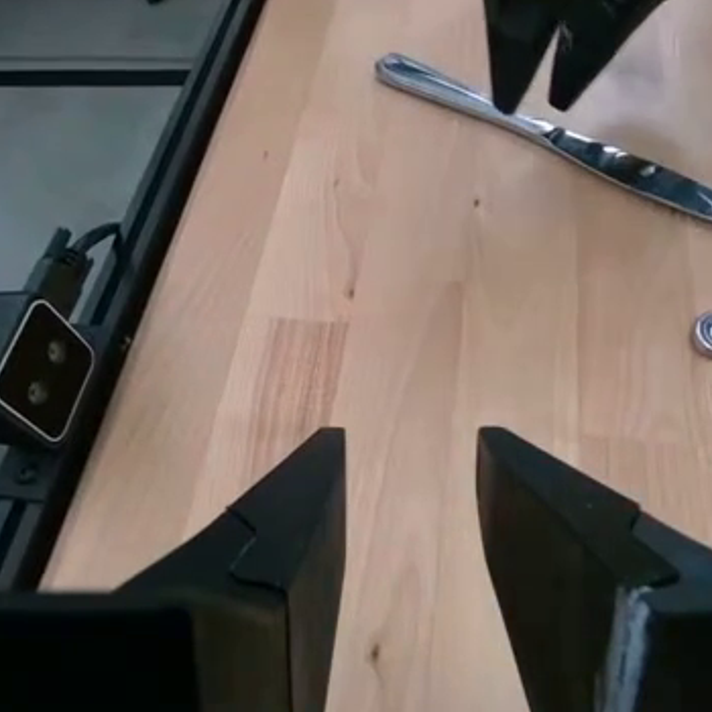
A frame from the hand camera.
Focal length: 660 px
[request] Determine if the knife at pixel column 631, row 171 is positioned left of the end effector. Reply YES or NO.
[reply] NO
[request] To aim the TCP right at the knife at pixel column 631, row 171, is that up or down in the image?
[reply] Up
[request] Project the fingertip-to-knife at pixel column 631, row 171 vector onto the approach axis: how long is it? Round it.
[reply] About 22 centimetres
